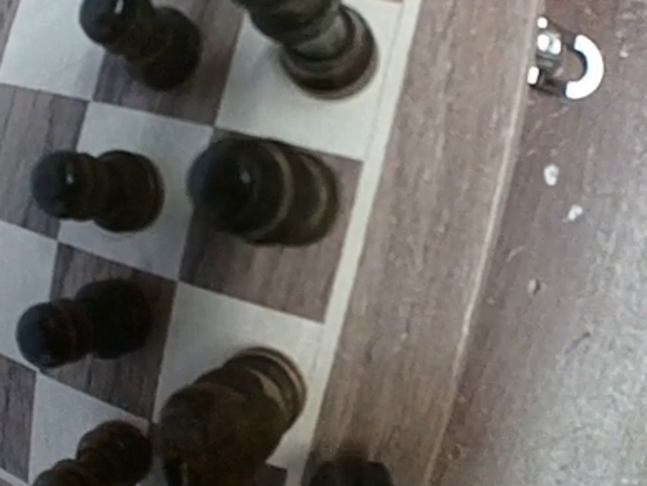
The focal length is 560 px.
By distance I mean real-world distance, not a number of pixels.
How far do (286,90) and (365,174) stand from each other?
22 mm

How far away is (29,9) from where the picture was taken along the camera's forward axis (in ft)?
0.366

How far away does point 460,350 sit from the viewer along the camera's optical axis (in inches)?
3.84

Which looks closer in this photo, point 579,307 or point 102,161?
point 102,161

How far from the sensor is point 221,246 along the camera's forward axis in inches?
4.11

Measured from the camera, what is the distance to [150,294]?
0.353ft

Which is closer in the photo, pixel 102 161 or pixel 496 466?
pixel 102 161

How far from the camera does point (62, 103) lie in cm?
11.0

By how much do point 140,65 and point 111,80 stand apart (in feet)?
0.052

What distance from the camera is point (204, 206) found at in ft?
0.205

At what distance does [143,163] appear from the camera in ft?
0.335

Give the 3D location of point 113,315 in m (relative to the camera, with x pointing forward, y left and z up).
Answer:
(0.098, 0.039, -0.014)

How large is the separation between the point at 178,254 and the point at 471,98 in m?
0.062

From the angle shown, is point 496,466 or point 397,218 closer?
point 397,218

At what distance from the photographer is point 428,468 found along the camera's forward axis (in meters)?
0.100

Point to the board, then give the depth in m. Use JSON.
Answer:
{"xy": [447, 166], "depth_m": 0.097}

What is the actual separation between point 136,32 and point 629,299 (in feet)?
0.376

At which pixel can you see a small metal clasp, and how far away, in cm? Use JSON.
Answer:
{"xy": [566, 63], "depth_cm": 11.4}

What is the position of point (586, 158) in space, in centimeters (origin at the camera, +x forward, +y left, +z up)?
(11.4, -5.9, 1.8)
